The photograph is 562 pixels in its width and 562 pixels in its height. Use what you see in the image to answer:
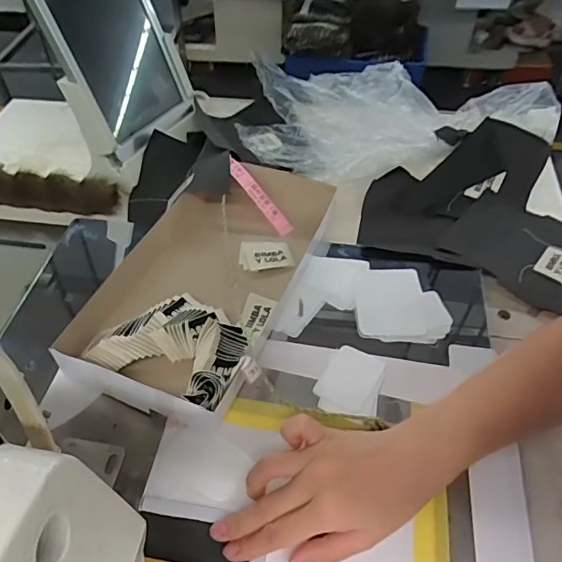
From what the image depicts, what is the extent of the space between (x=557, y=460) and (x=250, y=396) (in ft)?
0.833

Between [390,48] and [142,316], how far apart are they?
2130 mm

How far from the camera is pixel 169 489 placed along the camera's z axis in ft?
1.184

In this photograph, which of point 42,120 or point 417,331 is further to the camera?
point 42,120

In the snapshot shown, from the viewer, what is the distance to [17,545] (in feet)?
0.349

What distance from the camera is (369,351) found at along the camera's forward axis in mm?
458

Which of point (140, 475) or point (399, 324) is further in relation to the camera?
point (399, 324)

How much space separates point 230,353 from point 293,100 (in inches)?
15.52

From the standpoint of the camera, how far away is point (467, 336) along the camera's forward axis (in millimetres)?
480

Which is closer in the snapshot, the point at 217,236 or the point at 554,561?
the point at 554,561

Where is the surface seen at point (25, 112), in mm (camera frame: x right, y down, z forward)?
(-376, -246, 738)

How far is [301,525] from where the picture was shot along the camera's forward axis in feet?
1.025

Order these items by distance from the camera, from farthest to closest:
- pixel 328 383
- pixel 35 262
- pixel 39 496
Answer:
1. pixel 35 262
2. pixel 328 383
3. pixel 39 496

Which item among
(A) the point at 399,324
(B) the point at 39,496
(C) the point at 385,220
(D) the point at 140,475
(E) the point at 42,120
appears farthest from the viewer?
(E) the point at 42,120

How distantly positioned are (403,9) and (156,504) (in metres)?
2.587

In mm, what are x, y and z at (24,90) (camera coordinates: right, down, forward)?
(-1129, -831, 2221)

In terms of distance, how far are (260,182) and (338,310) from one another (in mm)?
190

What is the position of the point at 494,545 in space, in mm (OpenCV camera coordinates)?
(151, 188, 350)

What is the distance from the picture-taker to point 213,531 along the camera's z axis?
338mm

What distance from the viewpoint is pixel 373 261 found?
540 mm

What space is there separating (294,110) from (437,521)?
21.01 inches

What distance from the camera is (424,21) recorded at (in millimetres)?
2595

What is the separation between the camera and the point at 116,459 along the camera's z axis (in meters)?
0.343
